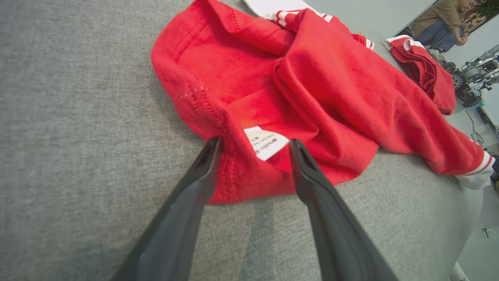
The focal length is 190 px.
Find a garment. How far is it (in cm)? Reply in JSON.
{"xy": [437, 38], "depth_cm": 235.9}
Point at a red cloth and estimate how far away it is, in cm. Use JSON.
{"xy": [427, 72], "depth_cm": 32.7}
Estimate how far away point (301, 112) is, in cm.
12.3
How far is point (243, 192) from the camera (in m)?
0.097
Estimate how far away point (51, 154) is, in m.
0.075
